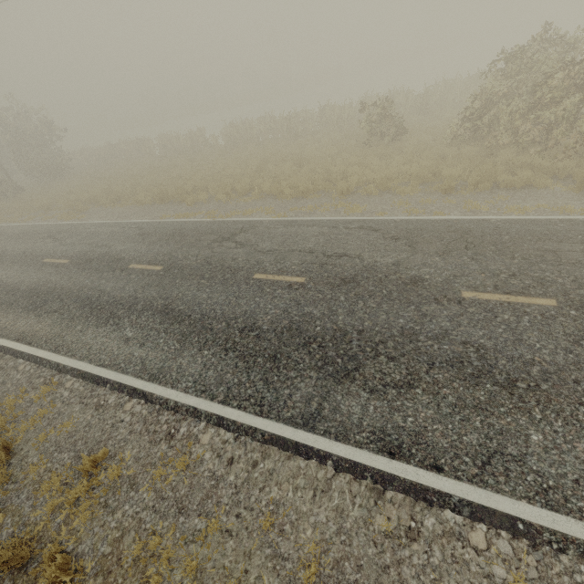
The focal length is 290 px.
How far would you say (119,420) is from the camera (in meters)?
5.60

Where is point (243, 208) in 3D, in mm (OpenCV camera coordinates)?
(-2156, -3688, 12898)

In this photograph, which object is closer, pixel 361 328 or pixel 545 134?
pixel 361 328

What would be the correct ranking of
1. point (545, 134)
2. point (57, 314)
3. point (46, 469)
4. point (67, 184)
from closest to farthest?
1. point (46, 469)
2. point (57, 314)
3. point (545, 134)
4. point (67, 184)

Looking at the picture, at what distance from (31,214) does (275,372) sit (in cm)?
2344

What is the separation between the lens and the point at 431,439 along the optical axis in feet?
13.4

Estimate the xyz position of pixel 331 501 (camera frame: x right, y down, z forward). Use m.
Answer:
(0.53, 2.81, 3.92)

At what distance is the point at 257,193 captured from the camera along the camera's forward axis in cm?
1395

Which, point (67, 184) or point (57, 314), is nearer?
point (57, 314)

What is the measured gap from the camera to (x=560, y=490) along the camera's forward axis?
3418 mm

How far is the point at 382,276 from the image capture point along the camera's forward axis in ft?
22.7

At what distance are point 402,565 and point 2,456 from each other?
679 cm

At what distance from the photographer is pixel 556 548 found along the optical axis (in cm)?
315

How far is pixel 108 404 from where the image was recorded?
5930mm

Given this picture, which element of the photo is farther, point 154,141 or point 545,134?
point 154,141

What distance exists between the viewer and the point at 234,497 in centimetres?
420

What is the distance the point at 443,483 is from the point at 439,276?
420cm

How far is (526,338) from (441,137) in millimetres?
13352

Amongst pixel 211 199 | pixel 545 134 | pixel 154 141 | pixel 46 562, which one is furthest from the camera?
pixel 154 141

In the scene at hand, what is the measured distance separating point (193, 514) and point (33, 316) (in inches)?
329
